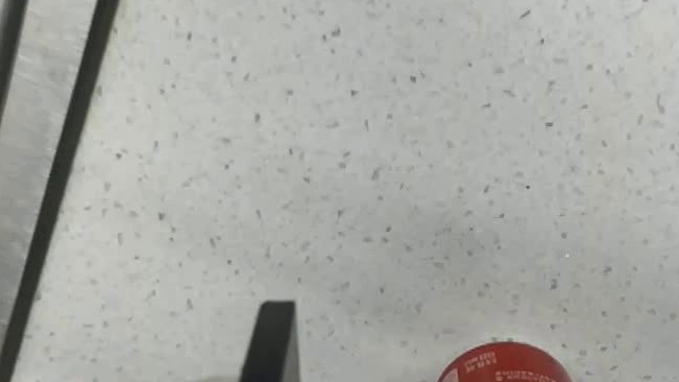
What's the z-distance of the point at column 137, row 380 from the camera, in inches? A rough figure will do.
12

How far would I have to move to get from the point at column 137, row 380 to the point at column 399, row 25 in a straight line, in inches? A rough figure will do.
7

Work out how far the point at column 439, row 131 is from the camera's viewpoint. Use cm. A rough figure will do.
27

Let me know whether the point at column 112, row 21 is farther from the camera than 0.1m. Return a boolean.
true

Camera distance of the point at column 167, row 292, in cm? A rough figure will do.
29

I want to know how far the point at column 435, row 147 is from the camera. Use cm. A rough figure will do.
27

